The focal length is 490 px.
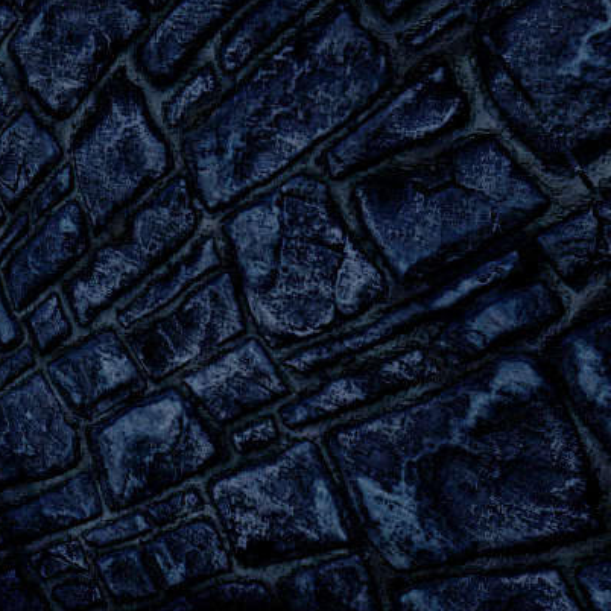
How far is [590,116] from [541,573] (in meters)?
1.99

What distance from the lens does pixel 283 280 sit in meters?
2.67

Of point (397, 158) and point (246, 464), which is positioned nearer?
point (397, 158)

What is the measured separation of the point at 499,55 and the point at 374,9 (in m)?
0.61

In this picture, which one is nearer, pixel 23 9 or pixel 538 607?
pixel 538 607

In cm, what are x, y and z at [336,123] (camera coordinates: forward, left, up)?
(241, -14, 91)

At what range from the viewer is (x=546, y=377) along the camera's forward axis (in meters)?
2.26

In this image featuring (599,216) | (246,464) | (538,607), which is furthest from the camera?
(246,464)

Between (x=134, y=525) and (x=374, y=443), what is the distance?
1967mm

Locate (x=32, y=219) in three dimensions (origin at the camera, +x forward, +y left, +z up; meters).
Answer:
(3.39, 2.05, 0.64)

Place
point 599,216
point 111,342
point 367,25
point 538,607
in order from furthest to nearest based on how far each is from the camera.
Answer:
point 111,342 → point 538,607 → point 367,25 → point 599,216

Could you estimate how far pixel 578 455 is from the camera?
2.27 meters

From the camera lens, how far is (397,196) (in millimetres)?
2361

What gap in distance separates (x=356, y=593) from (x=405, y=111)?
2.53 metres

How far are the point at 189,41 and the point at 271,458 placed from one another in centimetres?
246

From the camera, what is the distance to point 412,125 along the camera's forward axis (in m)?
2.28

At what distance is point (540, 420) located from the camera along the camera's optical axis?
230cm

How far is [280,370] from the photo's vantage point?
9.08 feet

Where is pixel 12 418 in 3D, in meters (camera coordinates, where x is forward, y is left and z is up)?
(3.84, 2.44, -0.95)

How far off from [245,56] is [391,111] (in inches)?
34.3

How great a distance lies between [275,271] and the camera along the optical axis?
2676mm

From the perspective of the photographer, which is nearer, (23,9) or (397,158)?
(397,158)

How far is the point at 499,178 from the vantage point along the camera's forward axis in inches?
86.2
